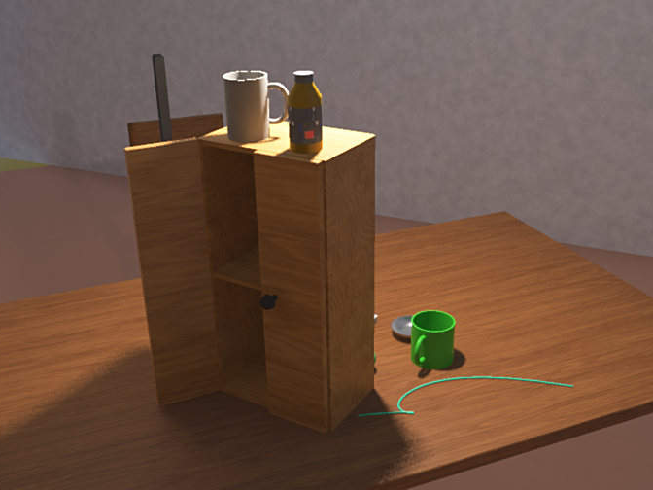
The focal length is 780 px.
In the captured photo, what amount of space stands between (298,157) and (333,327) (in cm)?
30.6

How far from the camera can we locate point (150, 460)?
1345mm

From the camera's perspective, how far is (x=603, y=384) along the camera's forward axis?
1524 mm

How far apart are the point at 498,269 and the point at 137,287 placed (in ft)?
3.02

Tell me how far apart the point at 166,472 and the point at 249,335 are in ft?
1.12

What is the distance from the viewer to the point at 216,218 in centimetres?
139.9

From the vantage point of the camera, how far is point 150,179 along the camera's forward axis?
1.31 meters

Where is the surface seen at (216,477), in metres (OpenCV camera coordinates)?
(-0.185, 0.390, 1.301)

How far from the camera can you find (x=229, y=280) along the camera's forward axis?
1407mm

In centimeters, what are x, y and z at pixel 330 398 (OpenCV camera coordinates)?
(0.8, 27.2, 137.7)

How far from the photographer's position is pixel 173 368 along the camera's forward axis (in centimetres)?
146.4

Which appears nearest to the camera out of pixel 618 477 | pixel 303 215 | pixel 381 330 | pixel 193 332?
pixel 303 215

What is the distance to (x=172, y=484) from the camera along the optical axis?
50.70 inches

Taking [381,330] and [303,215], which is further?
[381,330]

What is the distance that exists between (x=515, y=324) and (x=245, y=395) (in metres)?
0.64

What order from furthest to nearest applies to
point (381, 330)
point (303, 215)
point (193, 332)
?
point (381, 330) → point (193, 332) → point (303, 215)

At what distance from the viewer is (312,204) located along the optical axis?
1.22 meters

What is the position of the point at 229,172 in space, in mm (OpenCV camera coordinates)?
(-175, -131, 1406)

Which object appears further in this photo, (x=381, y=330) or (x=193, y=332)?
(x=381, y=330)

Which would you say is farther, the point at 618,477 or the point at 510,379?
the point at 618,477

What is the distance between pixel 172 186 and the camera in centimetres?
133.1

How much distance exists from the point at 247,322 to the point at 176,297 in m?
0.19

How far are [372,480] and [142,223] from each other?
0.58m
